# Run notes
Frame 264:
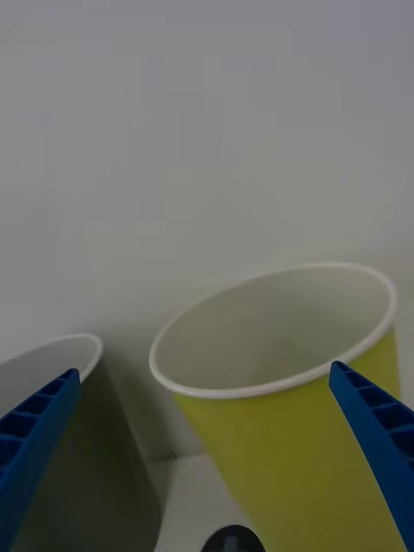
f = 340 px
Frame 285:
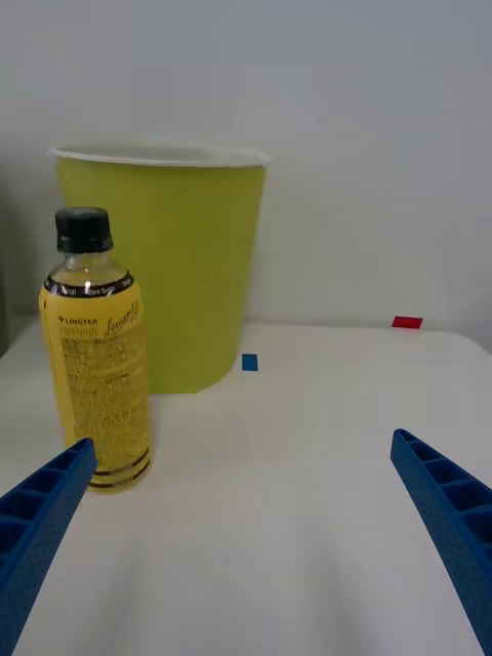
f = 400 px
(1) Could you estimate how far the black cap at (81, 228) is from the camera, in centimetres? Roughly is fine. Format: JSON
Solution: {"answer_cm": 23}
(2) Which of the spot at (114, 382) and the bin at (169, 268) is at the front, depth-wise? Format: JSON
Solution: {"answer": "spot at (114, 382)"}
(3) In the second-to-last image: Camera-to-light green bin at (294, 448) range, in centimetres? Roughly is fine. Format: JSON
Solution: {"answer_cm": 22}
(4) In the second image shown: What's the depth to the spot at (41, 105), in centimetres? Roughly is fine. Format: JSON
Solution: {"answer_cm": 44}
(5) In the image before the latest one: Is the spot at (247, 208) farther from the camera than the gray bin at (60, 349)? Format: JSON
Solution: {"answer": false}
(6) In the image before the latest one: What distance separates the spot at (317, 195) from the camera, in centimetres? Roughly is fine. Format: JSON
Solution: {"answer_cm": 34}
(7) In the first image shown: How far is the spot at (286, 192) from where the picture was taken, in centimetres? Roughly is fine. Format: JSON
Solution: {"answer_cm": 34}
